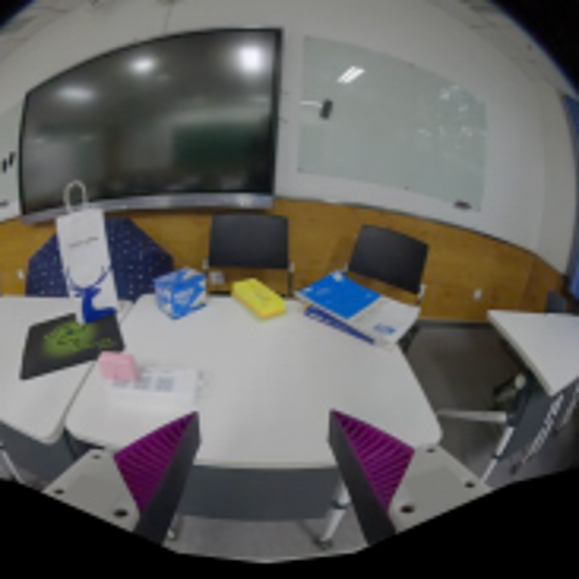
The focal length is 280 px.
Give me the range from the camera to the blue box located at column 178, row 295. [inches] 25.1 inches.
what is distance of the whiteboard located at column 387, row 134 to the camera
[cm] 146.5 centimeters.
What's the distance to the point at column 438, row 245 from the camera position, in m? 1.870 meters.
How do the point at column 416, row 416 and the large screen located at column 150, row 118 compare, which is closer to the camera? The point at column 416, row 416.
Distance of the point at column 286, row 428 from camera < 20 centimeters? No.
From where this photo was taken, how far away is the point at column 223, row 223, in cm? 140.7 centimeters.
